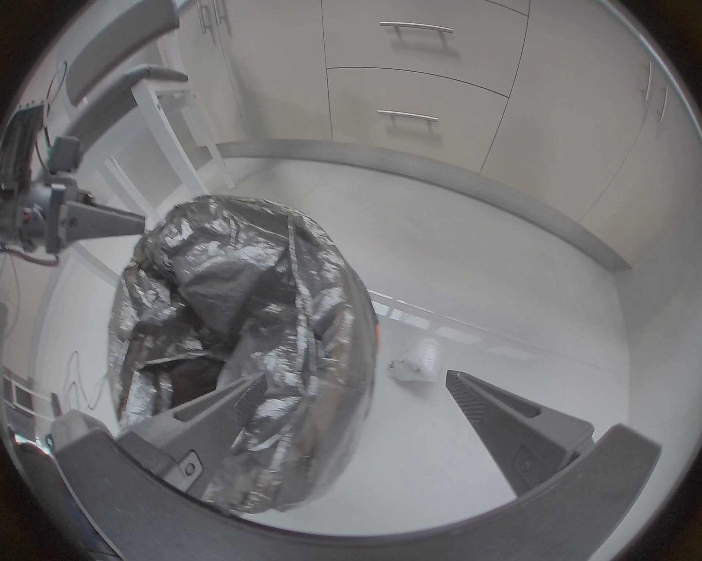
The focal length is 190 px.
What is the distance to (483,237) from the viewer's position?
1.498 feet

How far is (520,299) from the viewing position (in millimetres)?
362

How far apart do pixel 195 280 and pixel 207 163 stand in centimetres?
112.1

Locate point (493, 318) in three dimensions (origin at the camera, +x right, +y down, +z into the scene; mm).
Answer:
(305, 82, 346)

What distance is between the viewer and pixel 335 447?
8.9 centimetres

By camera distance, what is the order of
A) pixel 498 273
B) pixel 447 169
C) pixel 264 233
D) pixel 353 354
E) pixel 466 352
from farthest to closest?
pixel 447 169, pixel 498 273, pixel 466 352, pixel 264 233, pixel 353 354

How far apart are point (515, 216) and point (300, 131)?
2.581ft

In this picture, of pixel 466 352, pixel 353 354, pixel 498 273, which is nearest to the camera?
pixel 353 354

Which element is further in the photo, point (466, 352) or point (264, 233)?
point (466, 352)

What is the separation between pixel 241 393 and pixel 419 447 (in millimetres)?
335

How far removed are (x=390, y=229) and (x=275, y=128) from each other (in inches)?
21.87

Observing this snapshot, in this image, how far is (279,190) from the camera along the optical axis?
57.9 centimetres

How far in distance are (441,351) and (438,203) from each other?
444 mm

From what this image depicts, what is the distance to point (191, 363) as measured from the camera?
142 millimetres

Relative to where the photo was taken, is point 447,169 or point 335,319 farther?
point 447,169

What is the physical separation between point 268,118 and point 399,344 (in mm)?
801

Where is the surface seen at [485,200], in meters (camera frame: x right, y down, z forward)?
(0.455, -0.272, 0.534)

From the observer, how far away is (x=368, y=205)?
52.2cm

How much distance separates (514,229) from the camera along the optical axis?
0.474 meters

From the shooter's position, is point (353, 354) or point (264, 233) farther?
point (264, 233)

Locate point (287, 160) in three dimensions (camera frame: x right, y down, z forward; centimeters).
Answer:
(-26.7, -49.8, 68.9)

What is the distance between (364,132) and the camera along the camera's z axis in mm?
466

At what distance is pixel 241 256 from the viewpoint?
0.136m
